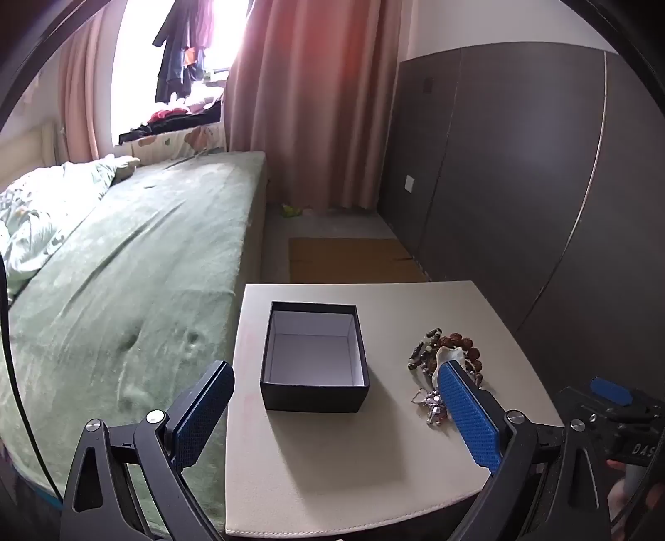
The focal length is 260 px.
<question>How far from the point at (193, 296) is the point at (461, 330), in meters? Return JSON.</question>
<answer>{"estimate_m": 0.436}</answer>
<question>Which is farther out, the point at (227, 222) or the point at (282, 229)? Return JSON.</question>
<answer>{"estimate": "point at (282, 229)"}</answer>
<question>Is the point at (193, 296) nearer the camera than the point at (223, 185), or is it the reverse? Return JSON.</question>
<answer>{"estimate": "point at (193, 296)"}</answer>
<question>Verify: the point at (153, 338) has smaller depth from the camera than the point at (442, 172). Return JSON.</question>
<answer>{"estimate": true}</answer>
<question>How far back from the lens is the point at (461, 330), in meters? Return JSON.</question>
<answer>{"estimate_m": 0.372}</answer>
